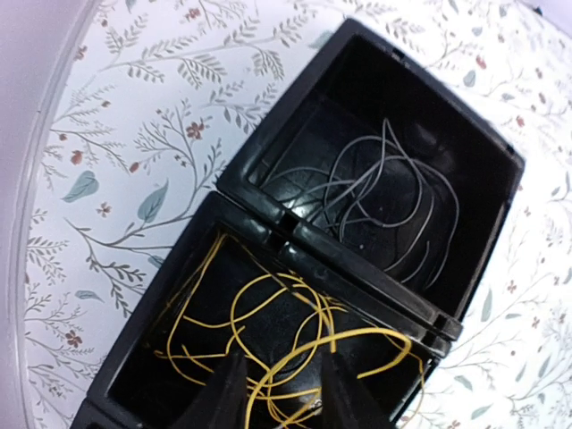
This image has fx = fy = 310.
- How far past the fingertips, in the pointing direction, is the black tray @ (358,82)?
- 0.129 m
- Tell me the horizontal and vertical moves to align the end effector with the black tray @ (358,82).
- 0.046 m to the right and 0.084 m up
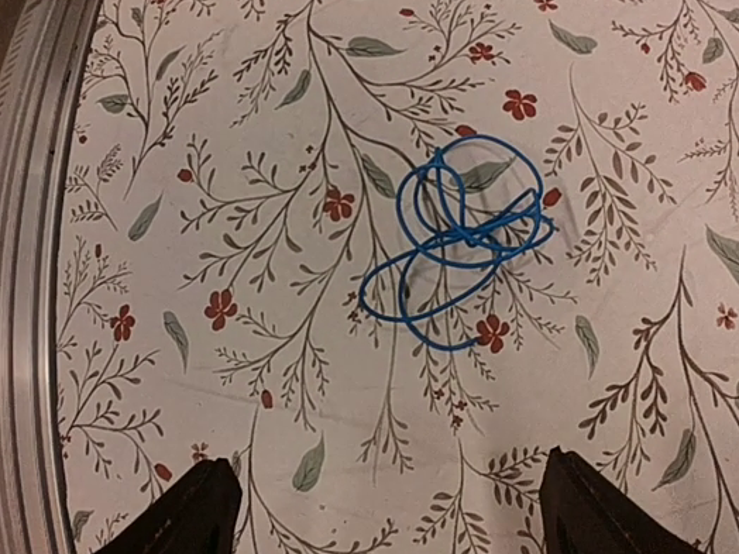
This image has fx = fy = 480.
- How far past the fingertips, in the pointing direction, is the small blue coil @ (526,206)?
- 0.121 m
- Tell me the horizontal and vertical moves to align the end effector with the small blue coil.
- 0.061 m to the right and 0.015 m up
